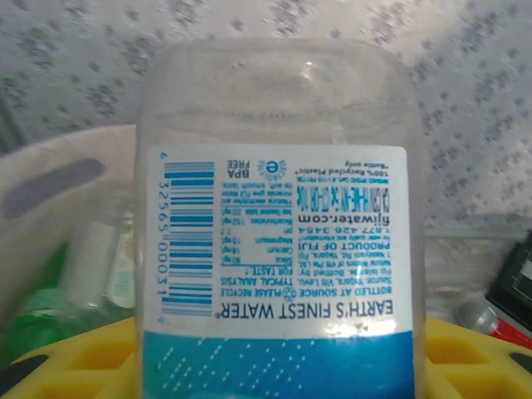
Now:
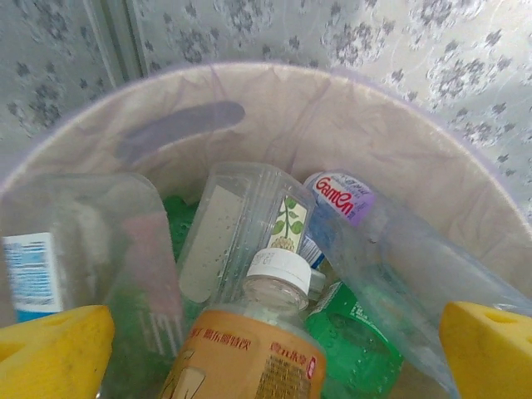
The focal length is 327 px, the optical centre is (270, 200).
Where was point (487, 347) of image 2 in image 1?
on the gripper
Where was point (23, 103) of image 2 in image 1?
out of view
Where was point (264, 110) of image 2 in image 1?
[117, 159]
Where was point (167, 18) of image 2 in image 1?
[53, 121]
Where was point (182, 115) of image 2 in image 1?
[51, 175]
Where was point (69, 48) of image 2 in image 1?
out of view
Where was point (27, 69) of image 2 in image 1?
out of view
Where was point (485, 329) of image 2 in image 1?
on the gripper
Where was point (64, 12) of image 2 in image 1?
out of view
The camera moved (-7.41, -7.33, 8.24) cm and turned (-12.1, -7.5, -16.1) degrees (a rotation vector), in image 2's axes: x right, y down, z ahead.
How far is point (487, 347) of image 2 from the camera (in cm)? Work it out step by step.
Same point in image 1: it moves with the camera, so can't triangulate
Depth by eye ≈ 7.4 cm
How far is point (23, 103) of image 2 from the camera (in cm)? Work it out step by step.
Same point in image 1: out of view, so can't triangulate
Depth by eye ≈ 29.3 cm
